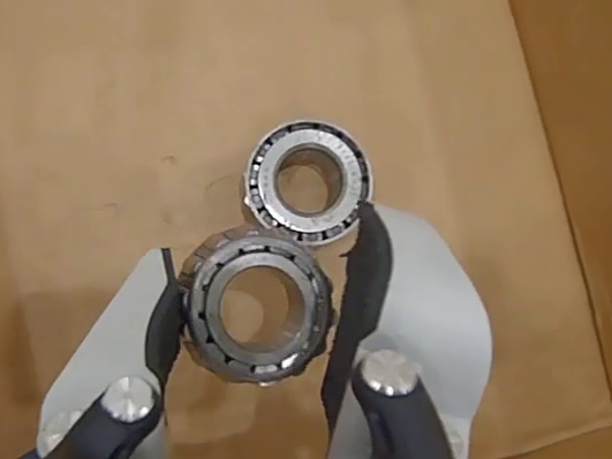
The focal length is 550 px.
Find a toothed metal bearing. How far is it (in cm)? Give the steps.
Position in the image: (238, 250)
Edges: (256, 227), (256, 382)
Size in pixels = 382 - 227 = 155 px
True size: about 3.4 cm
Depth = focal length * true size / size in pixels = 550 * 3.4 / 155 = 12.1 cm
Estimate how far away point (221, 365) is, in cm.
12.1
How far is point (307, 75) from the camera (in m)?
0.176
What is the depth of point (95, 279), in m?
0.171
